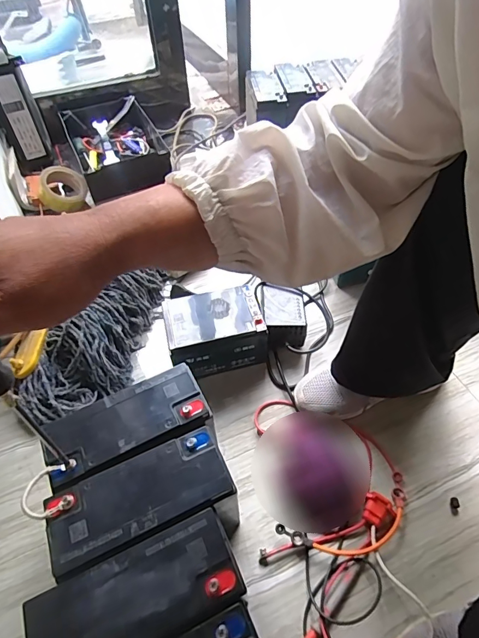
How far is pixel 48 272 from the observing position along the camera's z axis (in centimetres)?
21.6

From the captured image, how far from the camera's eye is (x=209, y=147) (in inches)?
42.60

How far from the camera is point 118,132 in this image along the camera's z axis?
3.581 ft

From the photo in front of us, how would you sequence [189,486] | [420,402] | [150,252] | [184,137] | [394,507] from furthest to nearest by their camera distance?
1. [184,137]
2. [420,402]
3. [394,507]
4. [189,486]
5. [150,252]

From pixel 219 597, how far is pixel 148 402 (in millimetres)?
198

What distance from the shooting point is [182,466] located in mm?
411

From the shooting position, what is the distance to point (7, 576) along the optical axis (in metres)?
0.505

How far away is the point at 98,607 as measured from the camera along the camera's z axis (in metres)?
0.341

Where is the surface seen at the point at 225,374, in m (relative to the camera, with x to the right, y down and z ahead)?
(-0.023, 0.091, 0.660)

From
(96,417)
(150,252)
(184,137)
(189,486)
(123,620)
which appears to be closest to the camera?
(150,252)

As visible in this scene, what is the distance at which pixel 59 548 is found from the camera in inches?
14.53

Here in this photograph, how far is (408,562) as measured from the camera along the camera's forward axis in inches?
19.67

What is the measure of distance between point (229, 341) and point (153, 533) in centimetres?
28.1

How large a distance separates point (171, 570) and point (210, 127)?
1.127 m

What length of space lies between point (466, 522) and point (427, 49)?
1.794 feet

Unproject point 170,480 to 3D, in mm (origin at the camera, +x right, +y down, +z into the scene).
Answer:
(-69, 160, 402)

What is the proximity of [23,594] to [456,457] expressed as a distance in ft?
1.940

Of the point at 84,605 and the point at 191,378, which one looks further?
the point at 191,378

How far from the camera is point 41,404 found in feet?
1.998

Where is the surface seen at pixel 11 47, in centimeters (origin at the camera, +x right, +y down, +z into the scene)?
(-91.6, -109.3, 155.8)

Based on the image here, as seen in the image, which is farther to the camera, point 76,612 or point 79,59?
point 79,59

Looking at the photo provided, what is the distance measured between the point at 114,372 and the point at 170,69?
53.00 inches

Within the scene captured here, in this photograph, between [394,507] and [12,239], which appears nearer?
[12,239]
